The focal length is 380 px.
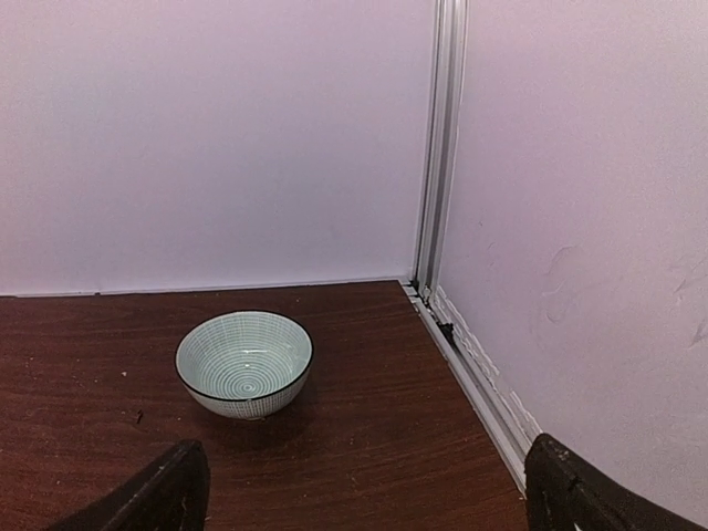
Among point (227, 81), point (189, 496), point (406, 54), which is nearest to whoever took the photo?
point (189, 496)

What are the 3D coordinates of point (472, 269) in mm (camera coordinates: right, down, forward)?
(137, 7, 440)

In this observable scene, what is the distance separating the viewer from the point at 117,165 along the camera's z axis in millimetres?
409

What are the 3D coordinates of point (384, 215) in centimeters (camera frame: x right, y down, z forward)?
(3.4, -6.7, 51.6)

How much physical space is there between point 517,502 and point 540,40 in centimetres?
39.2

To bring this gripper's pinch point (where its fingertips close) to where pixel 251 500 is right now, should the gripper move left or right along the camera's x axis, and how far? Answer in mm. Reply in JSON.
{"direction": "left", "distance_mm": 77}

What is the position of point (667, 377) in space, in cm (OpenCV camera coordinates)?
(19.7, 7.3, 17.6)

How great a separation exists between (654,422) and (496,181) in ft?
0.94

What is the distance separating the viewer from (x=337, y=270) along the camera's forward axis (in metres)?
0.54

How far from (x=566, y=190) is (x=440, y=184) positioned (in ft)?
0.77

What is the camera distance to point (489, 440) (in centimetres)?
27.5

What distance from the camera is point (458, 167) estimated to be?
465 mm

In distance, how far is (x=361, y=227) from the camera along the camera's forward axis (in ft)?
1.69

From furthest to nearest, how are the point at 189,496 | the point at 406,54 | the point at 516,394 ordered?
the point at 406,54 > the point at 516,394 > the point at 189,496

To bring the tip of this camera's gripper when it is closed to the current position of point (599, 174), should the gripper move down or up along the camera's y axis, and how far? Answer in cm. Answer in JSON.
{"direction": "up", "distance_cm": 12.2}

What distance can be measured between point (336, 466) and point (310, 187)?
0.34 m

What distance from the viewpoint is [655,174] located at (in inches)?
7.37

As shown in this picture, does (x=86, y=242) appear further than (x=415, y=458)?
Yes

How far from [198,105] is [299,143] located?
0.454ft

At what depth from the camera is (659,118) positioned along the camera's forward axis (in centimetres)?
17.7

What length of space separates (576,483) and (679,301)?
0.612ft

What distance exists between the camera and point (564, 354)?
281 mm

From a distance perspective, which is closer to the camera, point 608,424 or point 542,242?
point 608,424

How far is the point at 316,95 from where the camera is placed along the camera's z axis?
43.5 cm

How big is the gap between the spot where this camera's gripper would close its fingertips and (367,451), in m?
0.20

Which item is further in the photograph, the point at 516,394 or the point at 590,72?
the point at 516,394

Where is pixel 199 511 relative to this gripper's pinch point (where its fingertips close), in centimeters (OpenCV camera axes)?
(-4.6, 1.5, -1.0)
